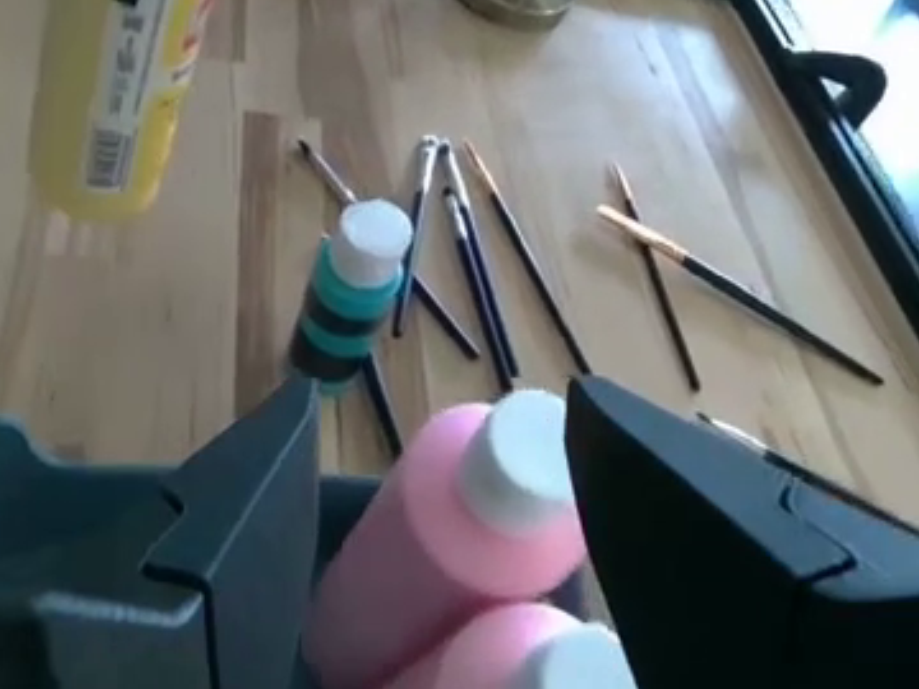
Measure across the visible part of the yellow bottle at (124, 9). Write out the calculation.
Physical size ≈ 4.7 cm
Opposite edges: (48, 1), (205, 19)
Size in pixels = √((205 − 48)² + (19 − 1)²) = 158 px
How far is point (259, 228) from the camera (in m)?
0.413
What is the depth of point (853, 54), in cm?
61.1
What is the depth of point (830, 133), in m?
0.584
